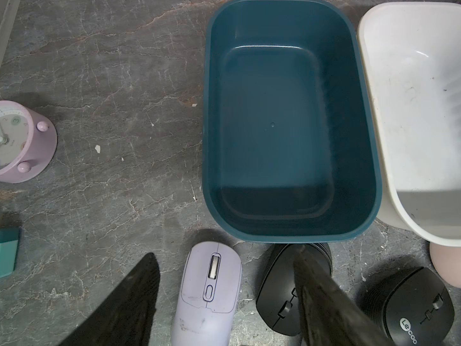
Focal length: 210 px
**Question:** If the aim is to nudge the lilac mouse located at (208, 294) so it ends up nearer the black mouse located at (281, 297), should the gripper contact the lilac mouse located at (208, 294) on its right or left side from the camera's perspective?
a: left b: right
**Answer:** a

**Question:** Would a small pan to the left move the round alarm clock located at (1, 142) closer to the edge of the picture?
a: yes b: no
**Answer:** b

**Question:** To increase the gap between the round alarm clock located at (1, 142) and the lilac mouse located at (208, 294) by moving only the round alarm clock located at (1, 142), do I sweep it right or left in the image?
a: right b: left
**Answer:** b

